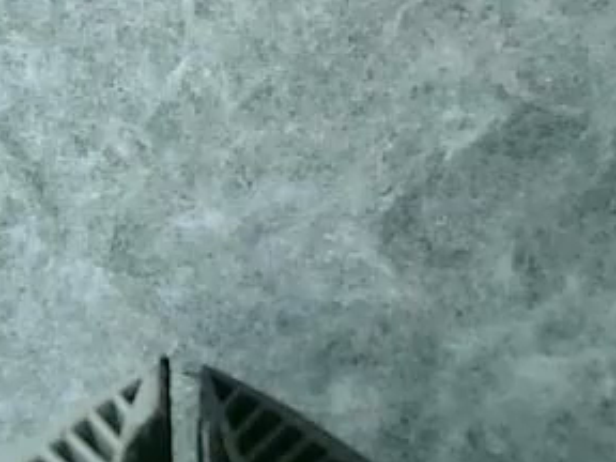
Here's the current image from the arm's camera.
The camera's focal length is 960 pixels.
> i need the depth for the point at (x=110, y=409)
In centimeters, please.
11.9
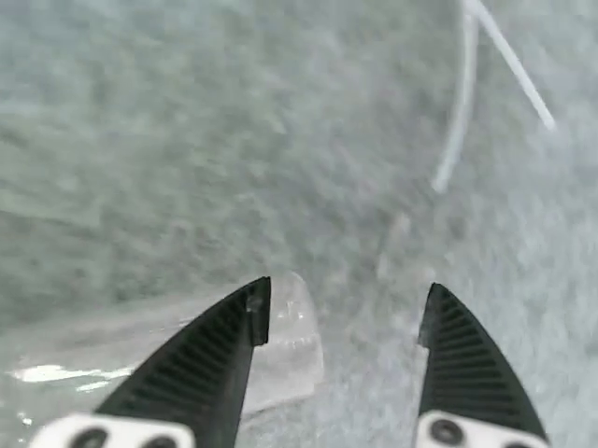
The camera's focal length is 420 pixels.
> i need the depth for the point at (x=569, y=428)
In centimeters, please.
23.8
